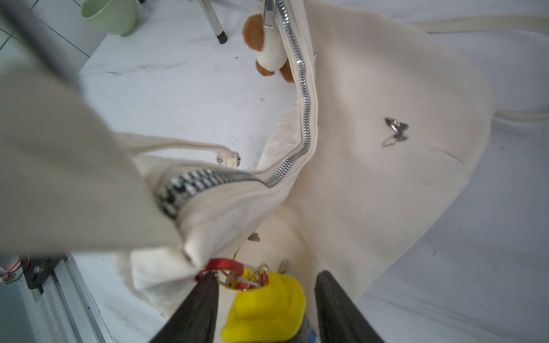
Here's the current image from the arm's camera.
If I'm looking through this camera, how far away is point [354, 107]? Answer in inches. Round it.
9 in
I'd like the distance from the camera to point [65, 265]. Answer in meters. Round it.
0.31 m
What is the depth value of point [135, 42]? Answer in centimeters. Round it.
43 cm
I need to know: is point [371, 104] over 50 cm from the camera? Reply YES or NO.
NO
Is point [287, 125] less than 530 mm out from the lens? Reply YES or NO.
YES
